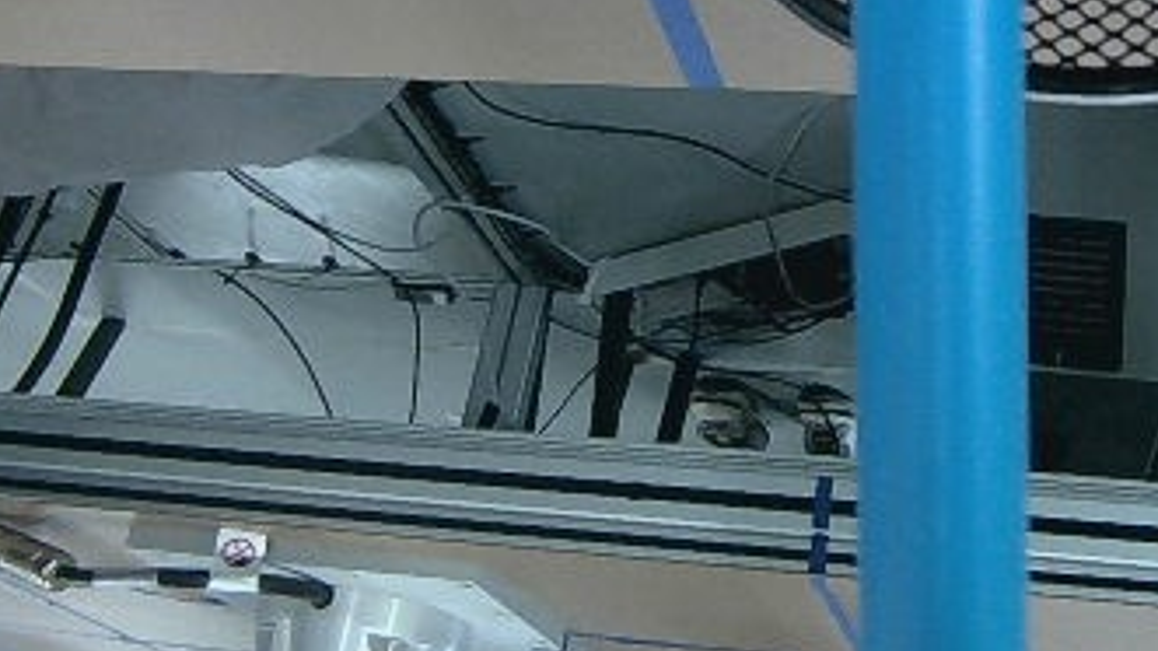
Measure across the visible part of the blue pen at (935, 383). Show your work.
Real size ≈ 1.3 cm
Edge pixels: (858, 384), (1026, 382)
Size in pixels = √((1026 − 858)² + (384 − 382)²) = 168 px
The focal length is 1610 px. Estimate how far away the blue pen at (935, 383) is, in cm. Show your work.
Distance from the camera = focal length × real size ÷ size in pixels = 1610 × 1.3 ÷ 168 = 12.5 cm
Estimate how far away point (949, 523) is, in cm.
12.5
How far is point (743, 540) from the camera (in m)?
1.064
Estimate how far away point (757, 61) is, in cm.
42.9
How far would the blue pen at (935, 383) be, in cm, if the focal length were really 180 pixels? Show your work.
Distance from the camera = focal length × real size ÷ size in pixels = 180 × 1.3 ÷ 168 = 1.4 cm
